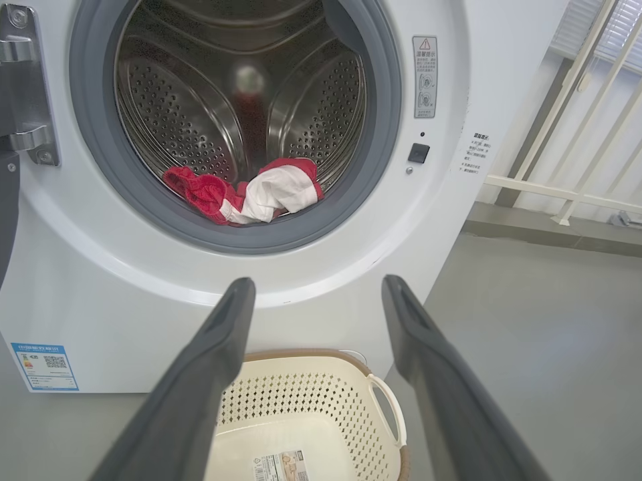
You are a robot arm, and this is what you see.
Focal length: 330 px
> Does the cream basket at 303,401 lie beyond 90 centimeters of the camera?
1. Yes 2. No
2
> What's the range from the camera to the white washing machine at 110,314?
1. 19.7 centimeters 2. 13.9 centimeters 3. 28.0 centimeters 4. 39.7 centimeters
4
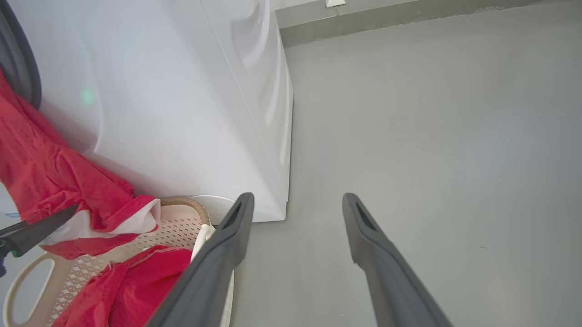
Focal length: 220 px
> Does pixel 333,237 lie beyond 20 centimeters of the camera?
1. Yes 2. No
1
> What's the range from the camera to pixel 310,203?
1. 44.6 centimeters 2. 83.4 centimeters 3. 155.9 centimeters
1
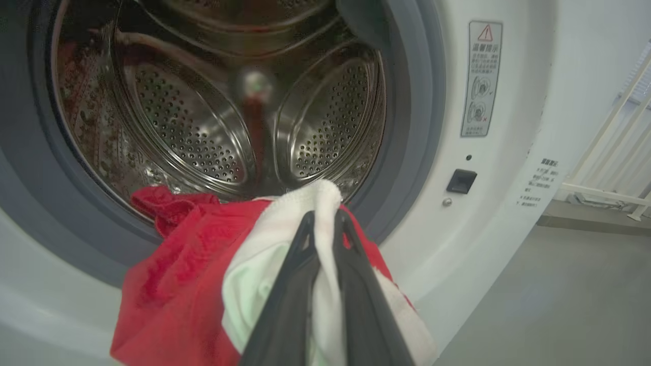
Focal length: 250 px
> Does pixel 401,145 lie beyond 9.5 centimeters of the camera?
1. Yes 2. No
1
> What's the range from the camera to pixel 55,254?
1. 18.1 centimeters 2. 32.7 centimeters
1
